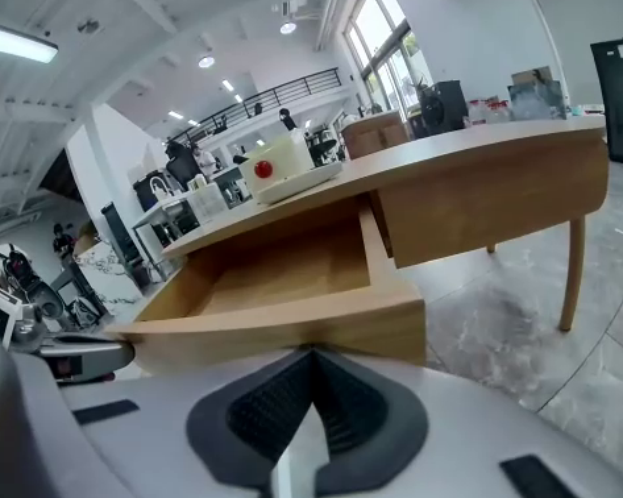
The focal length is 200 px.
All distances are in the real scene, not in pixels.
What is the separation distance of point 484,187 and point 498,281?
548 millimetres

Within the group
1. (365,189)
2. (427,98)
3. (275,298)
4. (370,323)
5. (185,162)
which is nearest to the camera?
(370,323)

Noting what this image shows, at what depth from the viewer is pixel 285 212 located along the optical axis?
0.23 meters

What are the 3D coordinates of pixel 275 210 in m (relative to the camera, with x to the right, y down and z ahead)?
(-0.041, -0.045, 0.229)

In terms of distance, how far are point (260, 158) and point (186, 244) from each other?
188mm

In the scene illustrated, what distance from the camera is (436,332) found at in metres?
0.47

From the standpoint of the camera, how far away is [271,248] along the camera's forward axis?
416 mm

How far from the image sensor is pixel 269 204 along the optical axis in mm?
281

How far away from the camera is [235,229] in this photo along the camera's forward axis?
10.02 inches

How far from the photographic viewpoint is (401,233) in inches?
8.92

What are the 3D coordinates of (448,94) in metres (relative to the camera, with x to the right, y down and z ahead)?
(2.042, -2.321, 2.198)

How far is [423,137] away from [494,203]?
4069 millimetres

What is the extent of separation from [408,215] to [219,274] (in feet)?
1.23

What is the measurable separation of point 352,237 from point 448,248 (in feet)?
0.48

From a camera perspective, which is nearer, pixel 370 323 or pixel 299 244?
pixel 370 323

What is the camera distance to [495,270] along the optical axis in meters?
0.55

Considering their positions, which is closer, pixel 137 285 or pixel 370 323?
pixel 370 323

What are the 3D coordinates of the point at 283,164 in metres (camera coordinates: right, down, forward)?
(-0.047, -0.144, 0.324)

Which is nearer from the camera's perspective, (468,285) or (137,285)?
(468,285)

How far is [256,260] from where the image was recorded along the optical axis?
397 millimetres

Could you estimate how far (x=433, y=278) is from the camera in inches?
25.65

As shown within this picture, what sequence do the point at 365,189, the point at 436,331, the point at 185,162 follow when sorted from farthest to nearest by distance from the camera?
the point at 185,162
the point at 436,331
the point at 365,189

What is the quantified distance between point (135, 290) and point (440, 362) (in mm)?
2833
